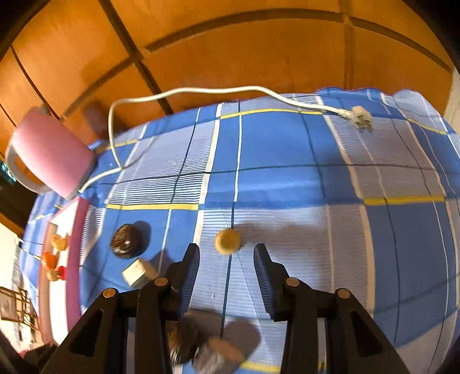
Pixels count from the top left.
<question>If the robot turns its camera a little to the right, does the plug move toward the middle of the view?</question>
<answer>Yes</answer>
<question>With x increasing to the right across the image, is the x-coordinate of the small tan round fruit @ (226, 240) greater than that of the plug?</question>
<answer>No</answer>
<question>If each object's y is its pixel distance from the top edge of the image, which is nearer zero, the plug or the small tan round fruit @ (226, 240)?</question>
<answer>The plug</answer>
